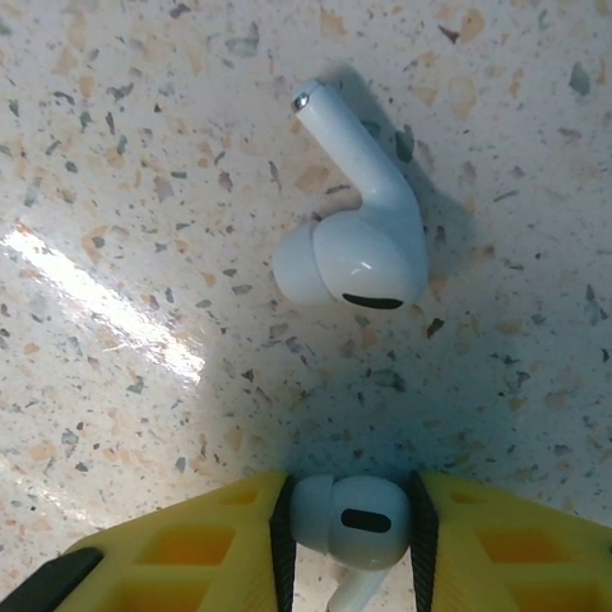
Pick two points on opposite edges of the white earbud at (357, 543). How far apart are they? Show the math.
Actual size ≈ 1.8 cm
Endpoints: (301, 543), (407, 543)
Size in the image = 407 − 301 = 106 px
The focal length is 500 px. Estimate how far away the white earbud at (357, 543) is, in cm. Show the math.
Distance from the camera = focal length × actual size / size in the image = 500 × 1.8 / 106 = 8.5 cm
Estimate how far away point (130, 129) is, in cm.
7.5
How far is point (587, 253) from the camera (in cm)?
7.9
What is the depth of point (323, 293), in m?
0.072
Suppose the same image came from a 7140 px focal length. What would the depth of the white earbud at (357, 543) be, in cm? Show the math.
Distance from the camera = focal length × actual size / size in the image = 7140 × 1.8 / 106 = 121.2 cm
